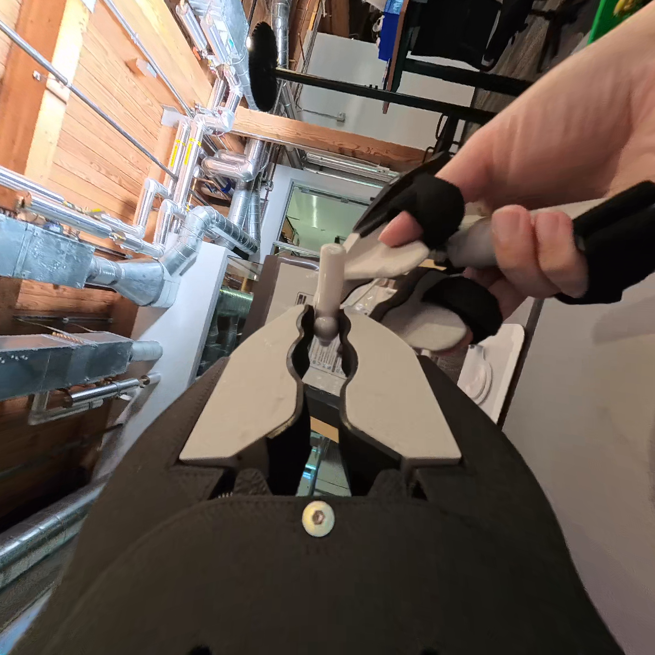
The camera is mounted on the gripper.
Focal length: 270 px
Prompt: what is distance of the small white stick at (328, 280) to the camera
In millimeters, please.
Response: 121 mm

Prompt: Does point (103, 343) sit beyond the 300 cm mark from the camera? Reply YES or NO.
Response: NO

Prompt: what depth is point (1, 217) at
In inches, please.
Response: 55.1 in

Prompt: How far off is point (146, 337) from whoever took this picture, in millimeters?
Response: 2912 mm

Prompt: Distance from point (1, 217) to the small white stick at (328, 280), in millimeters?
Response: 2164 mm

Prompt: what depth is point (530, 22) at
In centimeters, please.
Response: 292.2 cm

